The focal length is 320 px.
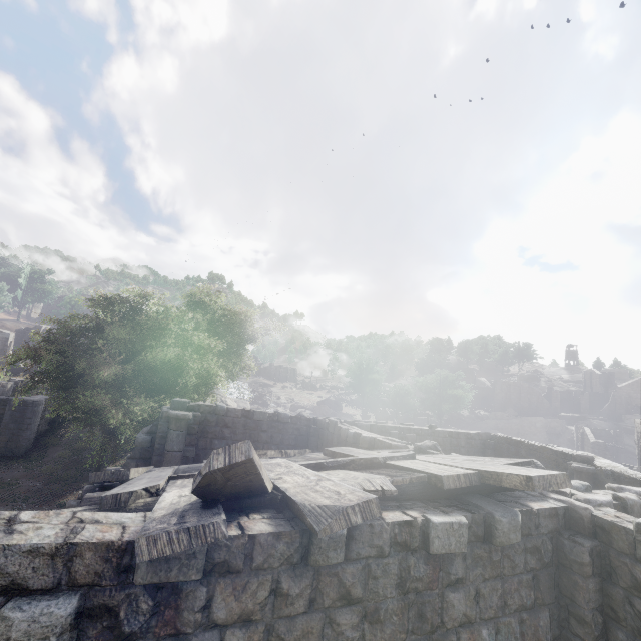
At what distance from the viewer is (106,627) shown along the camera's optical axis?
8.25 feet

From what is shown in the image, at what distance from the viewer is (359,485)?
377cm

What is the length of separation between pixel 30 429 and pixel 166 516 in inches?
892

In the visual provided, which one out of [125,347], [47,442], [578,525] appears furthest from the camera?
[47,442]

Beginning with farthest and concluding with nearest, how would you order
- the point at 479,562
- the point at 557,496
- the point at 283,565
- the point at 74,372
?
1. the point at 74,372
2. the point at 557,496
3. the point at 479,562
4. the point at 283,565

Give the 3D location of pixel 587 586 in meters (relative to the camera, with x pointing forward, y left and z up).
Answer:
(4.12, -3.43, -3.42)

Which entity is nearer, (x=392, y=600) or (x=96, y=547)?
(x=96, y=547)

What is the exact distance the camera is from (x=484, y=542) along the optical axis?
13.2 ft

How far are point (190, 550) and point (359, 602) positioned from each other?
1.86 metres

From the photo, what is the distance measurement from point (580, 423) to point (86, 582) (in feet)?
252

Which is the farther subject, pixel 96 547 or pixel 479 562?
pixel 479 562

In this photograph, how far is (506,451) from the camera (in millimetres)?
15656

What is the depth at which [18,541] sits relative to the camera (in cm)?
239

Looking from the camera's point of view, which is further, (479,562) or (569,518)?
(569,518)

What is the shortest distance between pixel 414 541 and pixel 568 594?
8.36 ft

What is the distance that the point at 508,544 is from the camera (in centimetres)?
404

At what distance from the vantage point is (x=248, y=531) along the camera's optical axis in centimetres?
307

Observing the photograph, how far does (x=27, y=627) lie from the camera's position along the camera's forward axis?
226 centimetres

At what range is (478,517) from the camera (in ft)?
13.3

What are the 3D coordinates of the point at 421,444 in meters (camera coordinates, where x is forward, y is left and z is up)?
(7.83, -2.46, -3.02)

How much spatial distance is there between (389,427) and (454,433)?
12.3ft

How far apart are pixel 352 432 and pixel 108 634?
8.54 metres

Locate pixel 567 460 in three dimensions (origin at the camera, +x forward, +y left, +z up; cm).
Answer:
(1312, -1010, -572)
